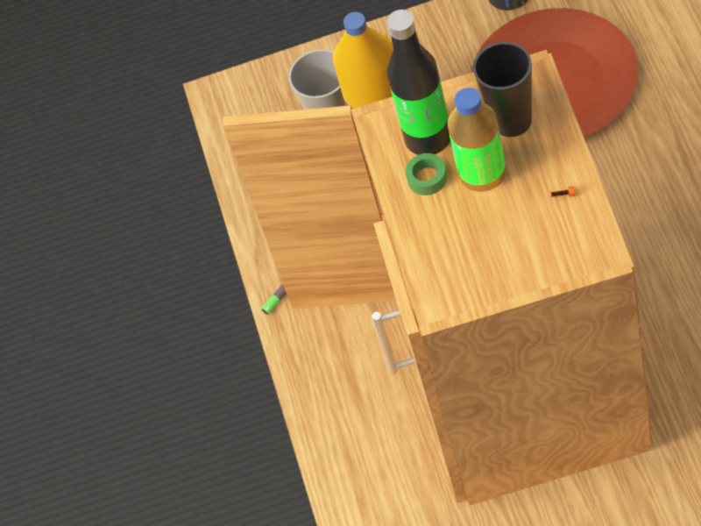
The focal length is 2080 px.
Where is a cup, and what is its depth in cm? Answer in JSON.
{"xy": [506, 85], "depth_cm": 253.9}
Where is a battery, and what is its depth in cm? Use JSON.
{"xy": [273, 300], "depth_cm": 301.7}
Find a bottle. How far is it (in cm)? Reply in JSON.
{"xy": [416, 88], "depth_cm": 243.8}
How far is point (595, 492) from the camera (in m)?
2.787
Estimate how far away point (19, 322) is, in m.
4.172
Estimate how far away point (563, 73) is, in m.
3.155
